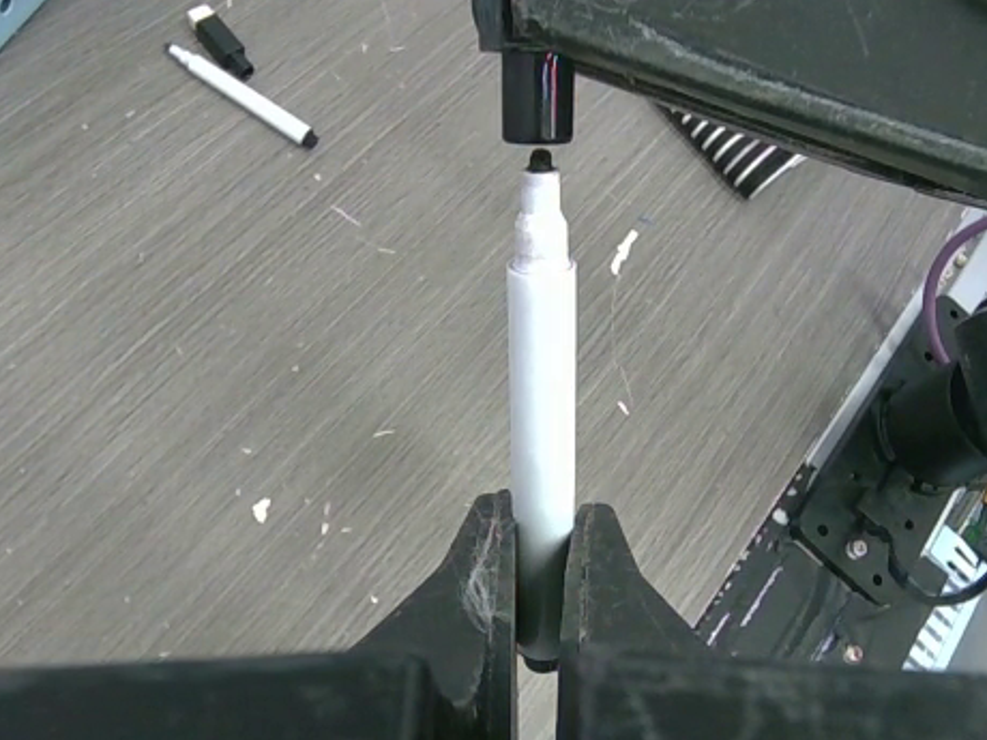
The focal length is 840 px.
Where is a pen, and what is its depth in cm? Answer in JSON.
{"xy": [194, 65], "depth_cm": 41.1}
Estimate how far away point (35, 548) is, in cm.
33.5
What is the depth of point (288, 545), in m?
0.366
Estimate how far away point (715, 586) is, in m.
0.424
